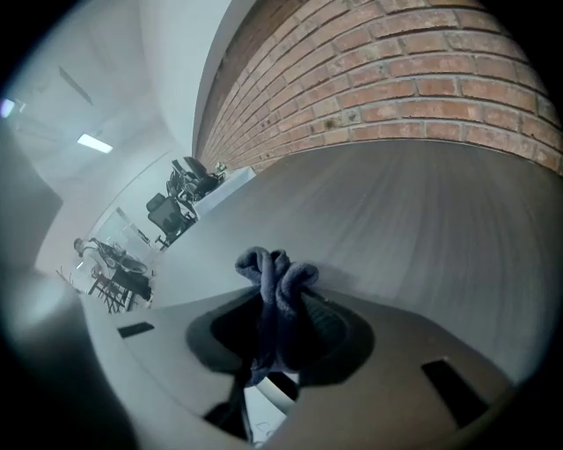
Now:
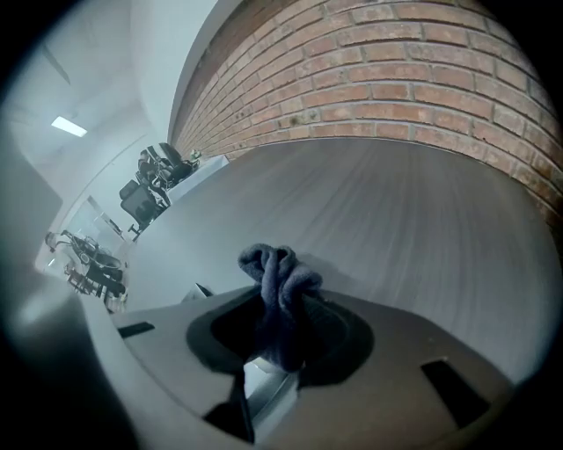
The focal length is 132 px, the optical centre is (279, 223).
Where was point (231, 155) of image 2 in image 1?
[258, 166]
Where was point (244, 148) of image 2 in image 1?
[273, 157]
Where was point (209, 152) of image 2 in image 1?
[235, 164]
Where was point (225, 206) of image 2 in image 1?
[267, 226]
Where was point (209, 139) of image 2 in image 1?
[234, 151]
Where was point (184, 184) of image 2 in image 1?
[210, 197]
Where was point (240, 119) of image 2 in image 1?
[267, 128]
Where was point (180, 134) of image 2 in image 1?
[204, 147]
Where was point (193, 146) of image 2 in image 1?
[218, 159]
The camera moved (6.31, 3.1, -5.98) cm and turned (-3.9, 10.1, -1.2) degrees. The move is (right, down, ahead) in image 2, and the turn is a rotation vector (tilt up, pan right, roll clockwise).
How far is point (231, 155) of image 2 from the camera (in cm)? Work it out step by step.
Match in image 1: (258, 166)
Lens distortion: too large to triangulate
Depth: about 99.9 cm
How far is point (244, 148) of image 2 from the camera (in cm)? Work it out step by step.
Match in image 1: (273, 157)
Lens distortion: too large to triangulate
Depth: about 82.3 cm
